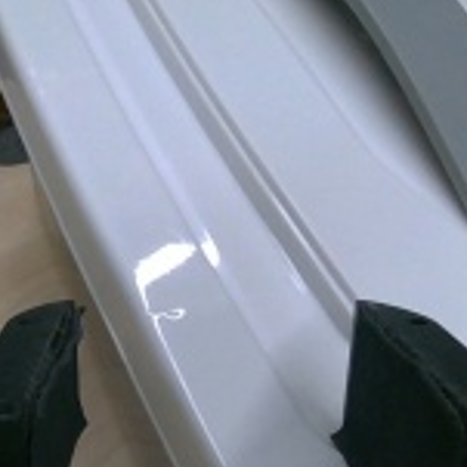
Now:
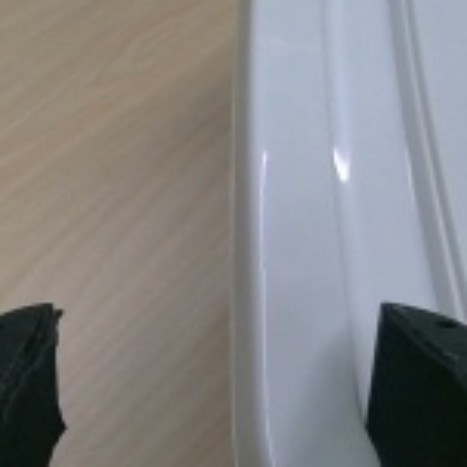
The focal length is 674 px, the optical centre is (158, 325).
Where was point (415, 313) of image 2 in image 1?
on the gripper
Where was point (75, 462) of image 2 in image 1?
out of view
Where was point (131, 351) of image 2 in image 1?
out of view
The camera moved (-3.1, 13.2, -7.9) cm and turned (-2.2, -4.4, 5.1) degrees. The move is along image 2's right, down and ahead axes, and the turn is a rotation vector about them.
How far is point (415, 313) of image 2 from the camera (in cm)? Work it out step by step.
Match in image 1: it moves with the camera, so can't triangulate
Depth by eye: about 9.5 cm
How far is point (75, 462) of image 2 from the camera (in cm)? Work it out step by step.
Match in image 1: out of view, so can't triangulate
Depth by eye: about 23.8 cm
